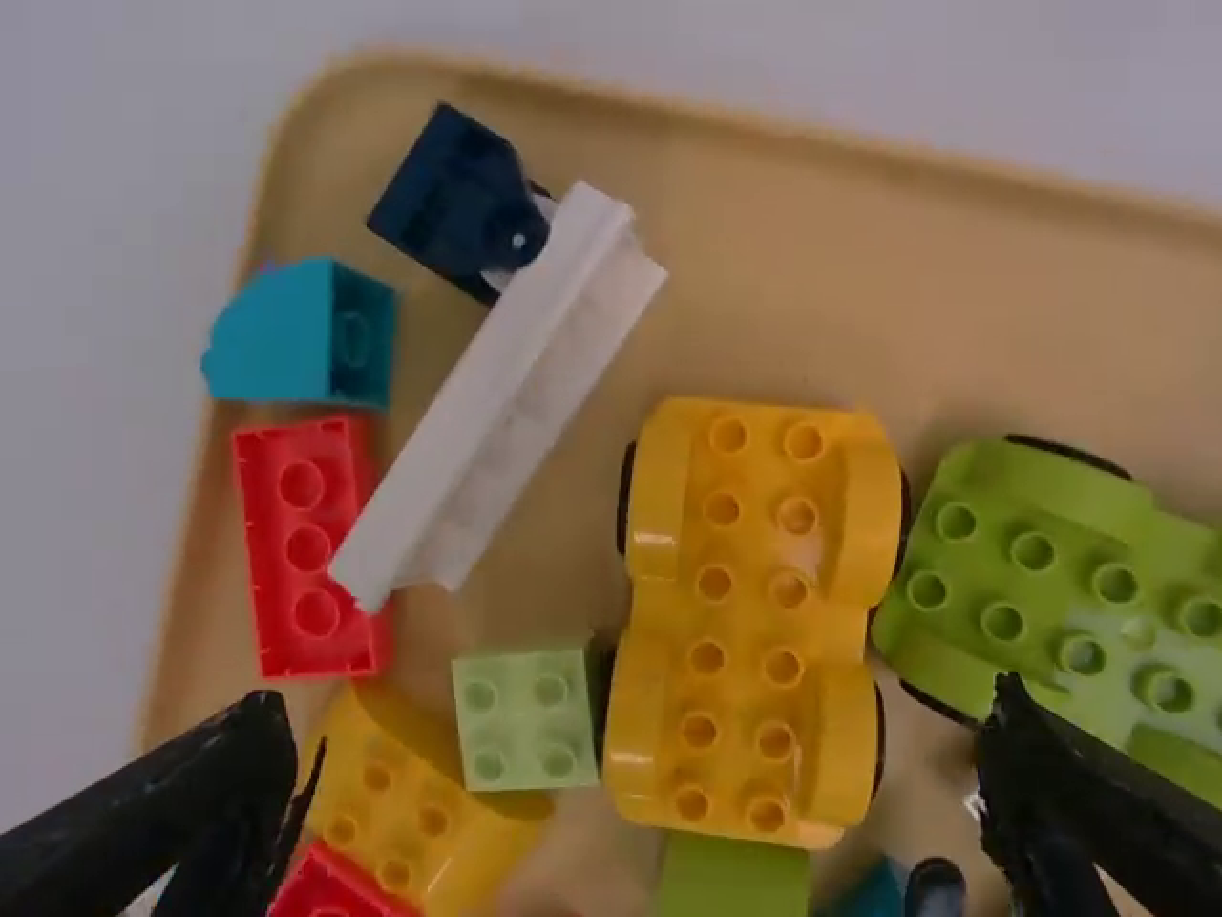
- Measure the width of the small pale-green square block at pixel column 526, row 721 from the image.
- 1.3 in
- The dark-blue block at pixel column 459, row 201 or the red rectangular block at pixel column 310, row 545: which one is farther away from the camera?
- the red rectangular block
